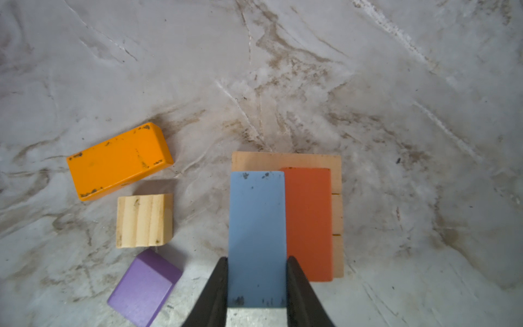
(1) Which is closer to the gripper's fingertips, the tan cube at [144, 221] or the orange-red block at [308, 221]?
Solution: orange-red block
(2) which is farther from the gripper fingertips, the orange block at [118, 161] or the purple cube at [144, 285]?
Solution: orange block
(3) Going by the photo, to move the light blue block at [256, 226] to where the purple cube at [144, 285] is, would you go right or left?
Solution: left
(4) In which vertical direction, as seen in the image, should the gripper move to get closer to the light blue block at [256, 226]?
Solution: up
